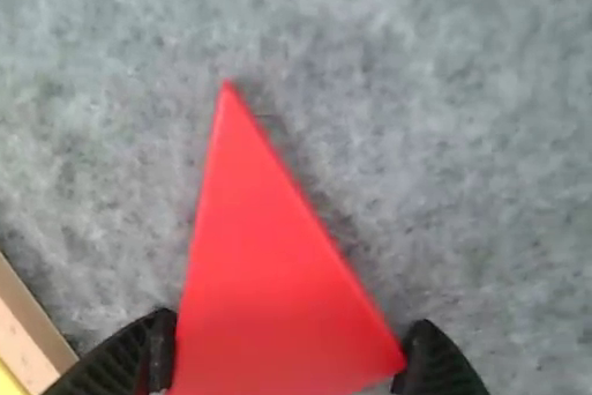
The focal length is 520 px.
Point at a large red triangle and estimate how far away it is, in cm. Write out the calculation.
Pixel: (283, 335)
Edge pixels: (186, 280), (380, 315)
Size in pixels = sqrt((380 - 186)^2 + (315 - 280)^2) = 197 px
Real size ≈ 3.9 cm
Distance = focal length * real size / size in pixels = 520 * 3.9 / 197 = 10.3 cm
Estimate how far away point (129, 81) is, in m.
0.089
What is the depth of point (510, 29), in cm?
8.2
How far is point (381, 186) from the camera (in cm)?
9.6
